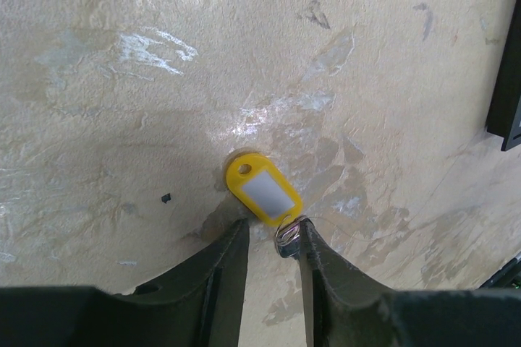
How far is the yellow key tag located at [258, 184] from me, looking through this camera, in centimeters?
14.1 centimeters.
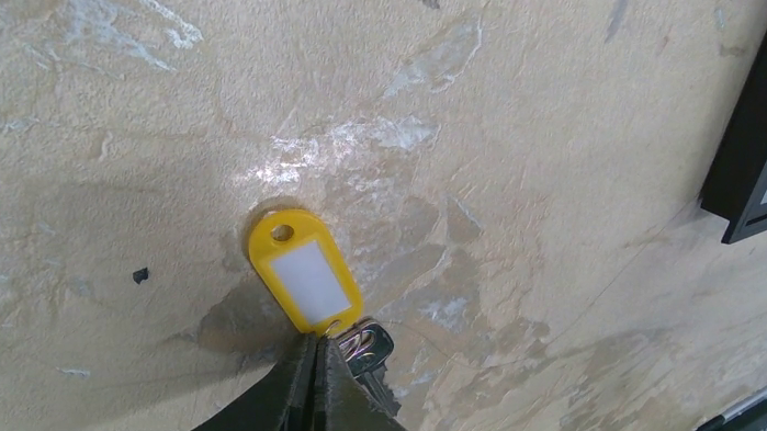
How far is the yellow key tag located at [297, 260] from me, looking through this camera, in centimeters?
12.9 centimeters.
